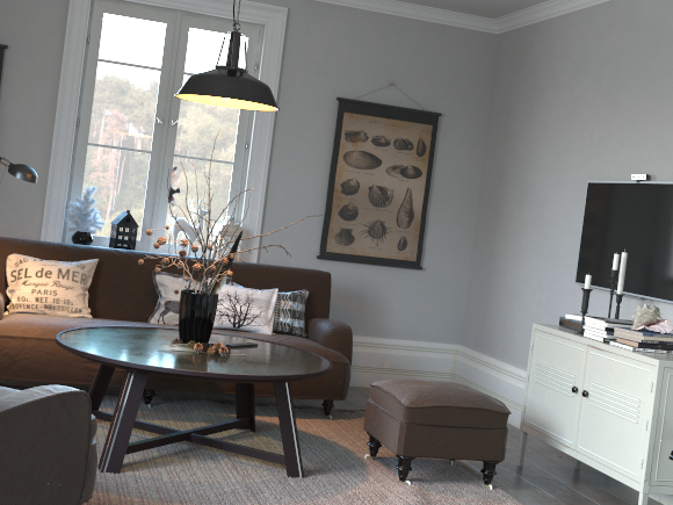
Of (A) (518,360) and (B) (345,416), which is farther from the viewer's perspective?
(A) (518,360)

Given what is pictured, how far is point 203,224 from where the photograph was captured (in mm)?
7029

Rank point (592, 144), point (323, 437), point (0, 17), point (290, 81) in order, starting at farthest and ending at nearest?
point (290, 81) > point (0, 17) > point (592, 144) > point (323, 437)

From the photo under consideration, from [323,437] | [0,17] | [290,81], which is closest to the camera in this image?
[323,437]

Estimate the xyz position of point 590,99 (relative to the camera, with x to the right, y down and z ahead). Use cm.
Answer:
(152, -92, 615)

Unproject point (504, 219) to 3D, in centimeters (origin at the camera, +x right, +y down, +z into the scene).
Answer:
(116, -23, 710)

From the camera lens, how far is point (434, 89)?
24.2ft

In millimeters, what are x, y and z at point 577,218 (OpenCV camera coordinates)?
(1443, -203, 6154)

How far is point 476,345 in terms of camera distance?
7.32m

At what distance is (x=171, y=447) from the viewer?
4909 millimetres

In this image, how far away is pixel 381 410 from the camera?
4958 millimetres

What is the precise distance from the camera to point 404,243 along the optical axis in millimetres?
7367

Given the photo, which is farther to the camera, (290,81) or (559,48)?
(290,81)

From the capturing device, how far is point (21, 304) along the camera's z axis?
585 cm

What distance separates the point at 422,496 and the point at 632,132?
7.92ft

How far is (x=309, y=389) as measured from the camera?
5873 millimetres

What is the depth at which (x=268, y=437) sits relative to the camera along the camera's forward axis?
5378 mm

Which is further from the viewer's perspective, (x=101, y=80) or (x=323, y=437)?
(x=101, y=80)

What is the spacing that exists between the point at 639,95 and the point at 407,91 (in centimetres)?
207

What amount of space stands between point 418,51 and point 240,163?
1517 millimetres

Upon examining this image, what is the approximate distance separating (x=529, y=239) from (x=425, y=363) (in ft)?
4.34

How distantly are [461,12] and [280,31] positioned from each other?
1326 mm

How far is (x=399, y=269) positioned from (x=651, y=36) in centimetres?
258
